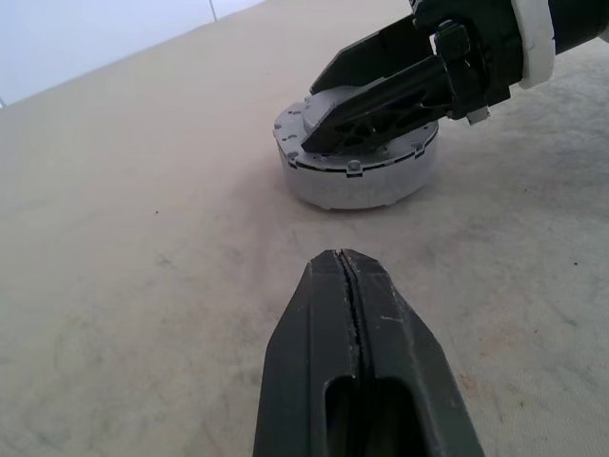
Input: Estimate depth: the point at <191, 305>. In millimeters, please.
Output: 171
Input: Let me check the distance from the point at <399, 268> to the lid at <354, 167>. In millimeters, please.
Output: 51
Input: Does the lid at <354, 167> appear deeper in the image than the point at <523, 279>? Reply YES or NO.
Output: YES
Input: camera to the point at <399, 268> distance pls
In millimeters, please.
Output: 164
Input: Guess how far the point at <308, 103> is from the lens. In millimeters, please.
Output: 210
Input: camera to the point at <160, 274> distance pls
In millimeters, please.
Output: 189
